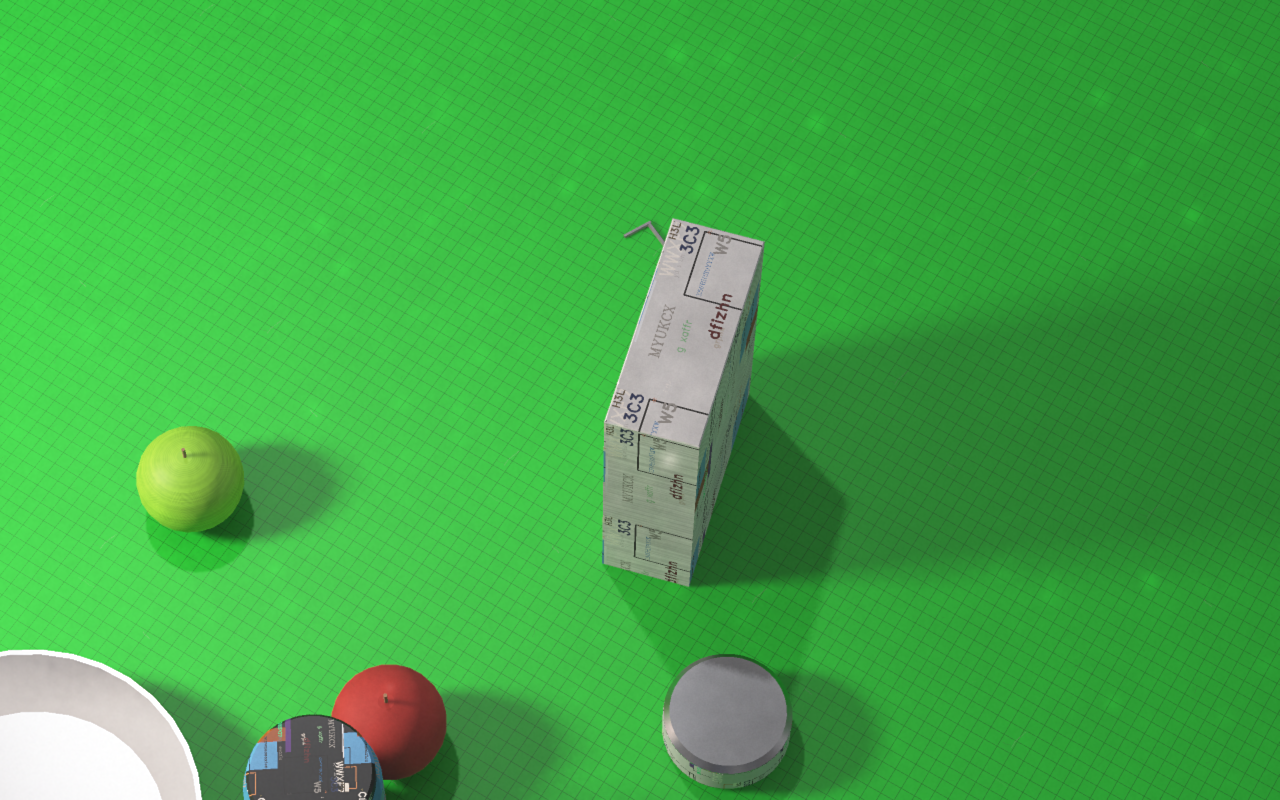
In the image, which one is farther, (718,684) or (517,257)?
(517,257)

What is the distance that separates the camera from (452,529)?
2.09 meters

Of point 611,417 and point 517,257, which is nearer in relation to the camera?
point 611,417

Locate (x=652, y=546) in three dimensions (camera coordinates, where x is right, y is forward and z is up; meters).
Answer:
(0.008, 2.029, -0.098)

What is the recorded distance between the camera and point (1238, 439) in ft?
6.99

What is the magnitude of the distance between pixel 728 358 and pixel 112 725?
1.564 feet

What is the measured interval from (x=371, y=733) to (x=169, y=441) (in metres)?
0.26

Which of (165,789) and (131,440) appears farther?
(131,440)

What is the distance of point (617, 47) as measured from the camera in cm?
227.9

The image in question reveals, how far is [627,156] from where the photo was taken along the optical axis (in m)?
2.23

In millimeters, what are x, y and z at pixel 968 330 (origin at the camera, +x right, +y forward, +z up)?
(235, 2168, 50)

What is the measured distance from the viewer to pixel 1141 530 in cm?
209.4

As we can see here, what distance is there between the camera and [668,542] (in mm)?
2016

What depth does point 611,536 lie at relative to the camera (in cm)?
203.3

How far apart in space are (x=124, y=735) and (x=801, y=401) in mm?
522

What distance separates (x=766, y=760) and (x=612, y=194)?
46.6 centimetres

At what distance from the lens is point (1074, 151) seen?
7.355 feet
